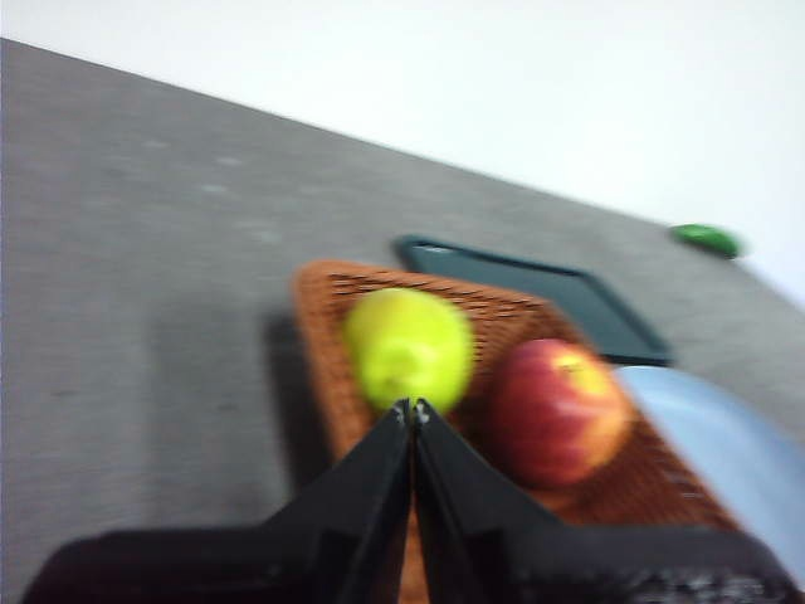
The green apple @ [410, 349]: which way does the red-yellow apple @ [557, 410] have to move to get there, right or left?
left
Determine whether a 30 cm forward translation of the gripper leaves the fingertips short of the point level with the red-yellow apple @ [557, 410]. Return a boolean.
false
